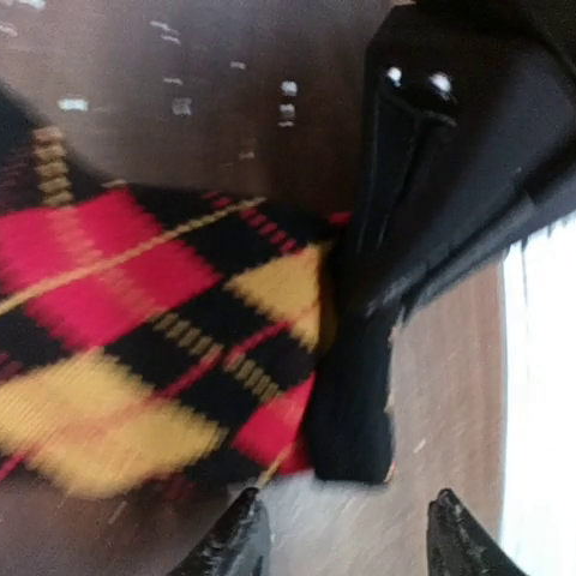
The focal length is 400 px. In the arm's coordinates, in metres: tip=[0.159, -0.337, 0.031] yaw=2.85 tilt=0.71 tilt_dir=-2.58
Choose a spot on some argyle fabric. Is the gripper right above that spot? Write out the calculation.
Argyle fabric: pixel (138, 327)
Where the gripper would land: (324, 491)
Error right in the picture ≈ -0.049 m
Error up in the picture ≈ 0.046 m
Picture right, in the arm's axes = (cos(yaw), sin(yaw)) = (cos(2.85), sin(2.85)) = (-0.958, 0.287)
Picture up, in the arm's axes = (-sin(yaw), cos(yaw)) = (-0.287, -0.958)
Move = error right × picture right + error up × picture up = -0.049 × (-0.958, 0.287) + 0.046 × (-0.287, -0.958) = (0.034, -0.058) m
New position = tip + move = (0.159, -0.337) + (0.034, -0.058) = (0.193, -0.395) m
Distance to move = √(0.034² + (-0.058)²) = 0.067 m
Lined up (within 0.02 m)? 0.067 ≥ 0.02, so no
